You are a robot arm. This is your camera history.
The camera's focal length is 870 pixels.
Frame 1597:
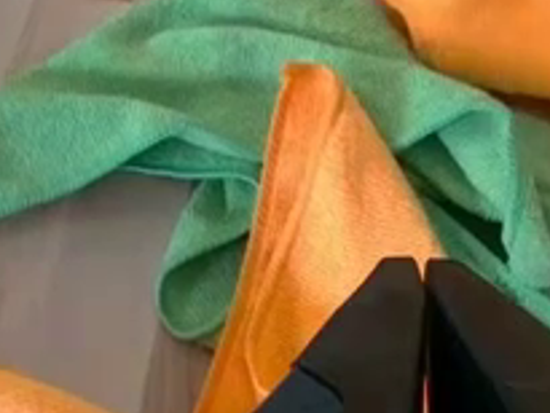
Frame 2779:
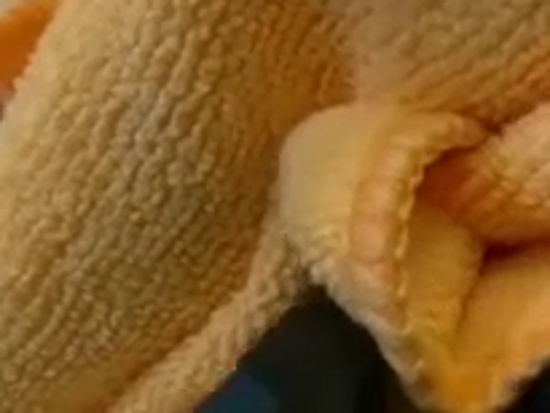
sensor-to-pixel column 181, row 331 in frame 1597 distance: 31.4 cm
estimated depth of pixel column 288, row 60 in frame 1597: 33.7 cm
